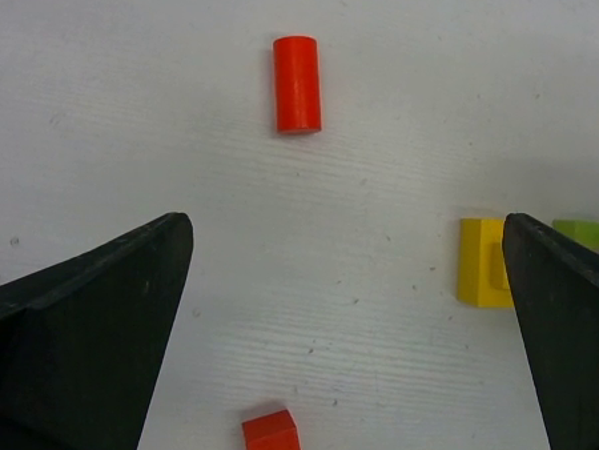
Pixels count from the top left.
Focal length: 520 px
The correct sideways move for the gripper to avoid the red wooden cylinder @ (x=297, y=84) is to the right.
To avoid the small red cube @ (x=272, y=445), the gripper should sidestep right.
